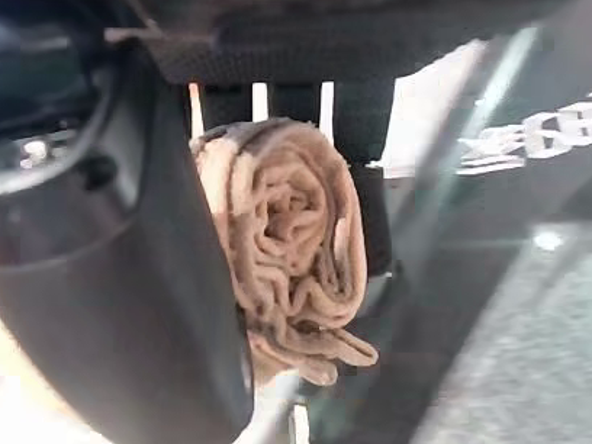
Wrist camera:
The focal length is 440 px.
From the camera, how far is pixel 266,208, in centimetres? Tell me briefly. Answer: The camera sees pixel 266,208 at a depth of 9.4 centimetres.
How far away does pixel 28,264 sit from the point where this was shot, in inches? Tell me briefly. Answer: Along the camera's viewing axis, pixel 28,264 is 2.3 inches out.
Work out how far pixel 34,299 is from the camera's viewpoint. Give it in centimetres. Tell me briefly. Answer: Along the camera's viewing axis, pixel 34,299 is 6.4 centimetres out.
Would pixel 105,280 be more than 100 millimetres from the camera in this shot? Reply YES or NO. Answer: NO
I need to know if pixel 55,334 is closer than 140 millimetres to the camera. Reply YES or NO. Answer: YES
